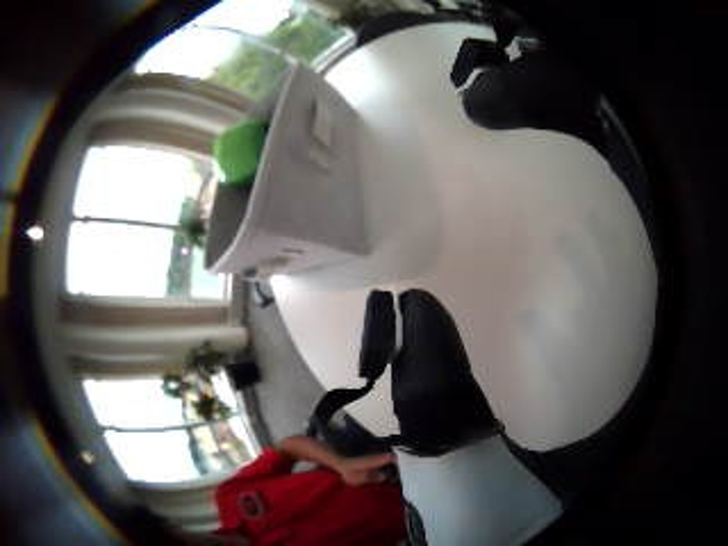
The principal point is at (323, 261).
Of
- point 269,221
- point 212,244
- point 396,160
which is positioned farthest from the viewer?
point 212,244

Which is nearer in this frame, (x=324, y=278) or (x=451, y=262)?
(x=451, y=262)

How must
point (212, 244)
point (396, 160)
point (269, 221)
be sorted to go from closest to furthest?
point (269, 221) → point (396, 160) → point (212, 244)

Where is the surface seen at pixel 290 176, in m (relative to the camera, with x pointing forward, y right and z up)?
(0.142, -0.029, 0.075)

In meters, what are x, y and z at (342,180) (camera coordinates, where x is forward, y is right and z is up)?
(0.200, 0.023, 0.098)

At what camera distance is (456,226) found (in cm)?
14.7

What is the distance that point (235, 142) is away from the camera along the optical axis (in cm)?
23.1

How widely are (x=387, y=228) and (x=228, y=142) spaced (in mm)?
285

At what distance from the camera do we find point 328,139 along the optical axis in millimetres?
184

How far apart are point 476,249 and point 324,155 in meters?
0.185

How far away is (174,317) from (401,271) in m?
2.298

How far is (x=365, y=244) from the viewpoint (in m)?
0.218

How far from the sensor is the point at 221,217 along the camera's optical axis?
29.0cm

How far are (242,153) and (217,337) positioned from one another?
191.9 centimetres

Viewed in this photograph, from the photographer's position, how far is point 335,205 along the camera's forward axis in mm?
185

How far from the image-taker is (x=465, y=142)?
0.136 metres

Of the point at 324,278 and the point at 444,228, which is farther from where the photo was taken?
the point at 324,278

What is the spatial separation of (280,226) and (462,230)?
170mm

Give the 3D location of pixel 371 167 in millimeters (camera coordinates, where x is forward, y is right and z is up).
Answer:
(223, 68, 133)

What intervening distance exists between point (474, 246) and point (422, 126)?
0.170m

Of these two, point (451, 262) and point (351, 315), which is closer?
point (451, 262)

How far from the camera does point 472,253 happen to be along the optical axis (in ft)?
0.441

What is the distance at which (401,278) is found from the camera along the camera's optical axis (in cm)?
18.3
